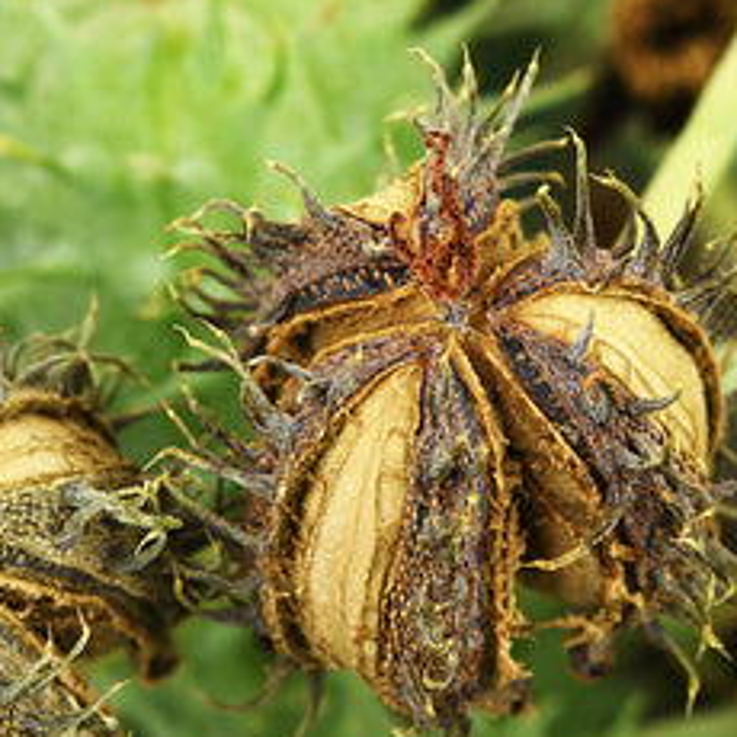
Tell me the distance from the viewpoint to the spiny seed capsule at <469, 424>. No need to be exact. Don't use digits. One hundred two millimetres.
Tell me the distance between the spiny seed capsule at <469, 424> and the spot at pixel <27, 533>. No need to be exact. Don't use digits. Sixteen millimetres.
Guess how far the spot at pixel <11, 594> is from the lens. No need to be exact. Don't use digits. One hundred six millimetres.
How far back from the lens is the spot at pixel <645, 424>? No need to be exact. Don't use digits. One hundred two millimetres.
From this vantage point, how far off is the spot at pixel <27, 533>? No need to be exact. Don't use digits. One hundred six millimetres.
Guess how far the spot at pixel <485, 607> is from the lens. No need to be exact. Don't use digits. One hundred four millimetres.
